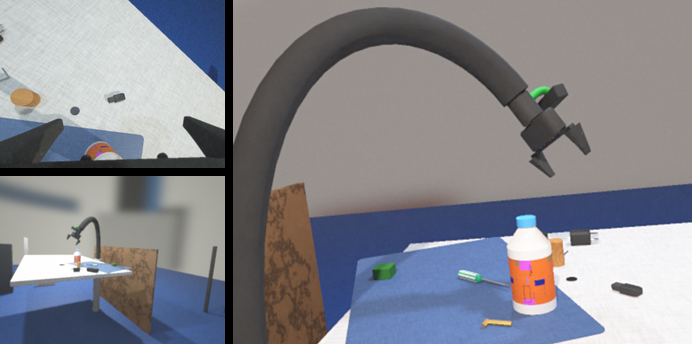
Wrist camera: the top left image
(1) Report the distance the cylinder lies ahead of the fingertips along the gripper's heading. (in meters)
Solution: roughly 0.109 metres
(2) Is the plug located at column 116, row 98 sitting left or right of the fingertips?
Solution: left
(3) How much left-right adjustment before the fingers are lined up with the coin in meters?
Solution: 0.117 metres left
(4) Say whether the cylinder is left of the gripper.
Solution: yes
